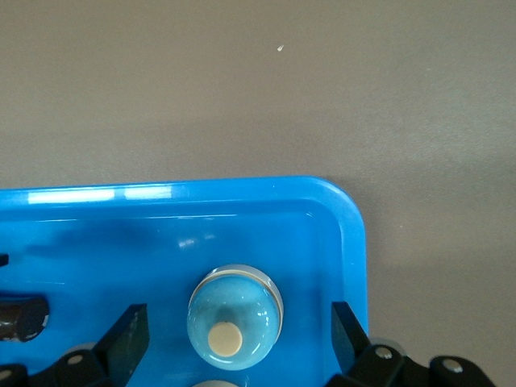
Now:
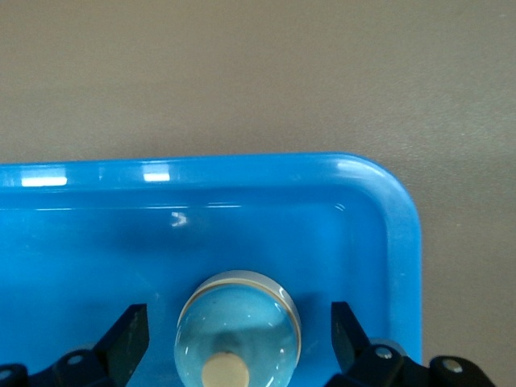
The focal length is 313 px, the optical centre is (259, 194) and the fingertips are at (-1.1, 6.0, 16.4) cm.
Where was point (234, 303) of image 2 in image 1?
[231, 288]
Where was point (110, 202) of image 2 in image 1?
[131, 213]
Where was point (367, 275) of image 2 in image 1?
[329, 266]
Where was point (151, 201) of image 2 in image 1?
[165, 212]
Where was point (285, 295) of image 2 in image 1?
[271, 284]
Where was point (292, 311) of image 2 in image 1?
[276, 295]
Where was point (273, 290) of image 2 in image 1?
[261, 279]
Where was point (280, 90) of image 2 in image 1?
[264, 125]
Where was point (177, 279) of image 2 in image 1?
[186, 272]
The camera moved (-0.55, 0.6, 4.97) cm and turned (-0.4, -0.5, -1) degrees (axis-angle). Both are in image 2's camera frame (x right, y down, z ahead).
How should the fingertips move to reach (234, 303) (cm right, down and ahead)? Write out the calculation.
Same point in image 1: (231, 288)
Lens distortion: small
Without the rotation = (231, 288) rotated by (0.4, 0.5, 1) degrees = (232, 285)
Disparity in y = 285 - 303 = -18 px
Pixels from centre = 285 - 194 = 91 px
Depth = (focal length · move down - pixels from centre · move ahead) / disparity = (313 · 0.6 - 91 · 4.97) / (-18) = (187.8 - 452.27) / (-18) = -264.47 / (-18) = 14.7 cm
Right of the camera = (x - centre x) · depth / focal length = (234 - 259) · 14.7 / 313 = -1.2 cm
Down from the camera = (y - centre y) · depth / focal length = (303 - 194) · 14.7 / 313 = 5.1 cm
Offset = (right, down, depth) - fingertips = (-1.2, 5.1, 14.7) - (-1.1, 6.0, 16.4) = (-0.1, -0.9, -1.7) cm
If I closed now, would that point be between the fingertips? maybe
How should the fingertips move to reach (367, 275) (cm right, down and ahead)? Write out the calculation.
Same point in image 1: (329, 266)
Lens distortion: small
Without the rotation = (329, 266) rotated by (0.4, 0.5, 1) degrees = (331, 265)
Disparity in x = 331 - 367 = -36 px
Pixels from centre = 331 - 259 = 72 px
Depth = (focal length · move right - pixels from centre · move ahead) / disparity = (313 · (-0.55) - 72 · 4.97) / (-36) = (-172.15 - 357.84) / (-36) = -529.99 / (-36) = 14.7 cm
Right of the camera = (x - centre x) · depth / focal length = (367 - 259) · 14.7 / 313 = 5.1 cm
Down from the camera = (y - centre y) · depth / focal length = (275 - 194) · 14.7 / 313 = 3.8 cm
Offset = (right, down, depth) - fingertips = (5.1, 3.8, 14.7) - (-1.1, 6.0, 16.4) = (6.2, -2.2, -1.7) cm
If I closed now, would that point be between the fingertips? no
